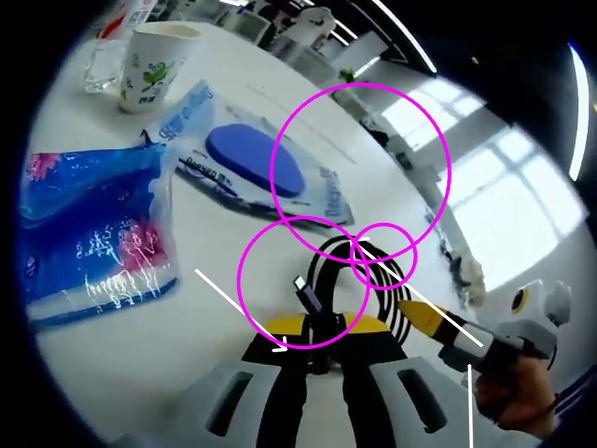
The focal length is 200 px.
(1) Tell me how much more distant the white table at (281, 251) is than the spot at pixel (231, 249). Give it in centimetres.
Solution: 3.2 centimetres.
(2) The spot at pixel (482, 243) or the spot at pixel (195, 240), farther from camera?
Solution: The spot at pixel (482, 243).
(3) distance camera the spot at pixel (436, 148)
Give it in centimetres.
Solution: 250.7 centimetres.
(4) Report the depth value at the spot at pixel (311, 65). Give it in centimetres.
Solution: 152.5 centimetres.
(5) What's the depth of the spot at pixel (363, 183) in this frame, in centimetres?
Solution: 39.7 centimetres.
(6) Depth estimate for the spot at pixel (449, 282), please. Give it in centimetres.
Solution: 67.1 centimetres.
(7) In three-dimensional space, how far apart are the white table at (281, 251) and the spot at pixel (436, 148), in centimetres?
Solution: 325.5 centimetres.
